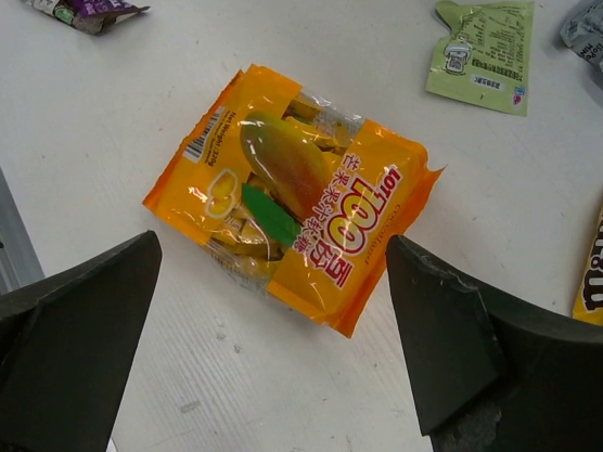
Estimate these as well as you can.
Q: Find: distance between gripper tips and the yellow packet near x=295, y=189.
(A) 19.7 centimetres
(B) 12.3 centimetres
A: B
